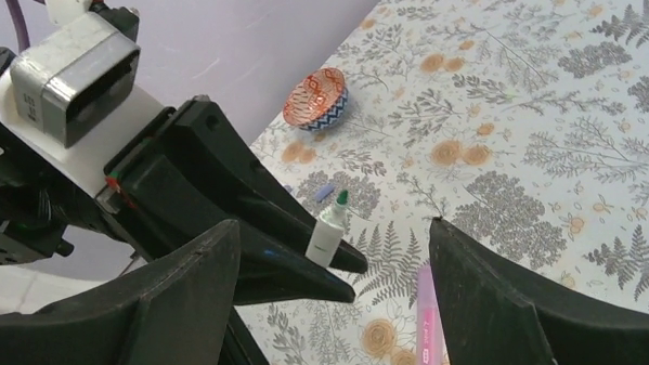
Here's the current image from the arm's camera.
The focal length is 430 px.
(1) Must the jaws be moved left so they line up with the small lilac cap located at (423, 285)?
Solution: No.
(2) how far is the small lilac cap located at (423, 285) in front of gripper along the direction its pointing
Solution: 11.3 cm.
